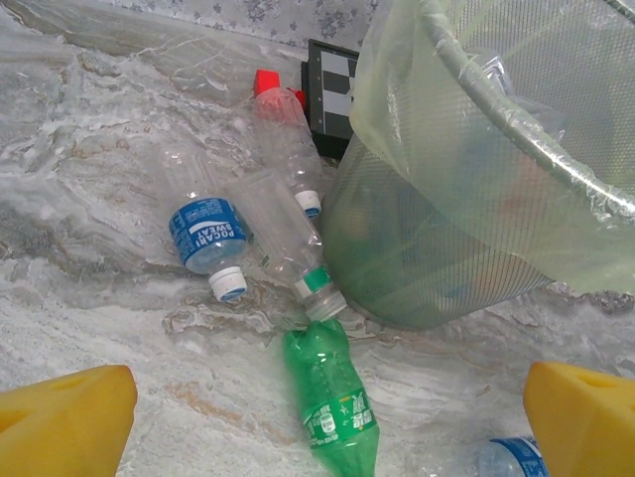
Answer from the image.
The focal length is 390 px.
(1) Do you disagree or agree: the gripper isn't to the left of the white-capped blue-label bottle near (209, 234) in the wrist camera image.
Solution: agree
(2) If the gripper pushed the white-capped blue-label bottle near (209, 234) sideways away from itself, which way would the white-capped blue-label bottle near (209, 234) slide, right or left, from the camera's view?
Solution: left
